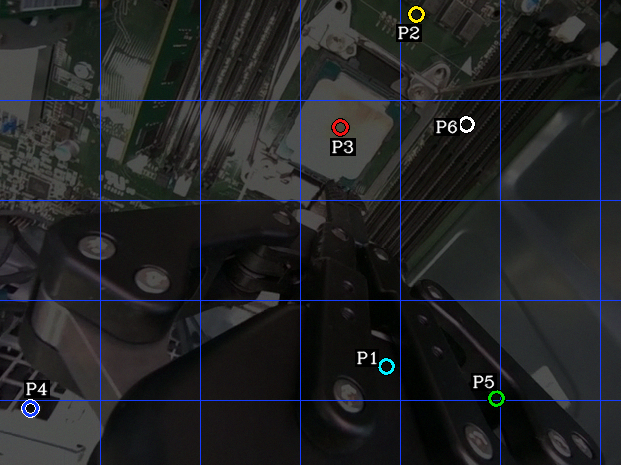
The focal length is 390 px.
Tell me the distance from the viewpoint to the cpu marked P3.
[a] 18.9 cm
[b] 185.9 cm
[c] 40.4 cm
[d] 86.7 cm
[a] 18.9 cm
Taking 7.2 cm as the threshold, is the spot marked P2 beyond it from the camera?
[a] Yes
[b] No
[a] Yes
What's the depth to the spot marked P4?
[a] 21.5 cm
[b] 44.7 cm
[a] 21.5 cm
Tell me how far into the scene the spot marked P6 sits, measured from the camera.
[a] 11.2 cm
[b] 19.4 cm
[b] 19.4 cm
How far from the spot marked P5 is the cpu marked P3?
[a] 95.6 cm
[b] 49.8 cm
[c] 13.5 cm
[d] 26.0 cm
[c] 13.5 cm
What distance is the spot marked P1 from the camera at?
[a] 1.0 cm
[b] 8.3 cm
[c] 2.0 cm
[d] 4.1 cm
[b] 8.3 cm
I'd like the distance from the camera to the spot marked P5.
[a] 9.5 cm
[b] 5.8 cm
[a] 9.5 cm
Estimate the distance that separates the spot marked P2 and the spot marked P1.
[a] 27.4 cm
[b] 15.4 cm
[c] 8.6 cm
[b] 15.4 cm
